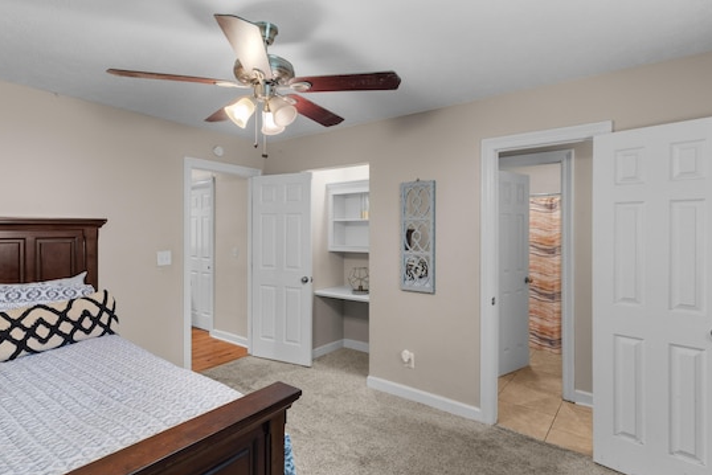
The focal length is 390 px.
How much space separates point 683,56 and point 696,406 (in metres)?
1.91

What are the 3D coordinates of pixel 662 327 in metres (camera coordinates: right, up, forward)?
(1.67, -0.49, 2.19)

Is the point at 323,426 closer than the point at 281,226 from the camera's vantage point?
Yes

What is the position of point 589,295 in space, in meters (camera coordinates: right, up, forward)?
(1.90, -0.48, 3.25)

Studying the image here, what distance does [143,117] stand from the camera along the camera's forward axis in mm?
3282

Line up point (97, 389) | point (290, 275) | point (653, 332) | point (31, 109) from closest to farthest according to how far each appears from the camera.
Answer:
point (97, 389) < point (653, 332) < point (31, 109) < point (290, 275)

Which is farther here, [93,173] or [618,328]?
[93,173]

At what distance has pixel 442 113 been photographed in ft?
10.3

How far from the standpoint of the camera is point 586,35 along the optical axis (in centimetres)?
204

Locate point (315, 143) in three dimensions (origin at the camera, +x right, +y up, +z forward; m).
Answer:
(-0.41, 0.95, 3.97)

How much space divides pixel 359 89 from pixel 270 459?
1520mm

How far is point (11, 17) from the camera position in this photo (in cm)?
181

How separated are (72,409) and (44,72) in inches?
84.3

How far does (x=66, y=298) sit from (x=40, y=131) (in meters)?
1.24

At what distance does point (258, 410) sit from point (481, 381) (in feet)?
7.18

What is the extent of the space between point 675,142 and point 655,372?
1259 millimetres

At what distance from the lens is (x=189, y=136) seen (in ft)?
11.9

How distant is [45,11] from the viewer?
175cm

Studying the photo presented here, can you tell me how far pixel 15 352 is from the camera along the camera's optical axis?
6.52ft

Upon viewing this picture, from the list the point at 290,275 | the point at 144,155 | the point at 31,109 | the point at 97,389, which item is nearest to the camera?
the point at 97,389

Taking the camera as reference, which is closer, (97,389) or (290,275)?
(97,389)

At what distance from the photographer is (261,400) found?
1.25m

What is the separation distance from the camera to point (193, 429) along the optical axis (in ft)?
3.49
